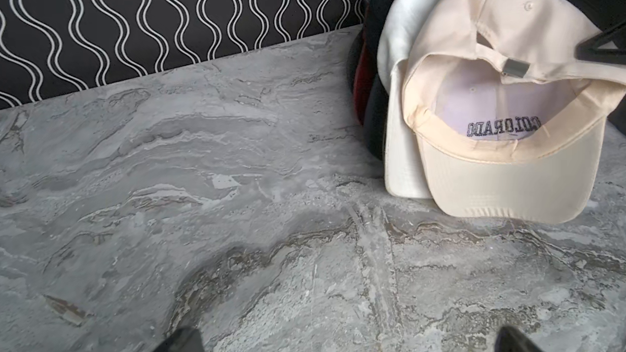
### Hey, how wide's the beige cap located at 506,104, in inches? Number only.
8.8

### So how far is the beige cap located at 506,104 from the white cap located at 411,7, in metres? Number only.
0.147

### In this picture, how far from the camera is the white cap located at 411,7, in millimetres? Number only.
381

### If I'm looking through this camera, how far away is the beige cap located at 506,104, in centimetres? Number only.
38.3

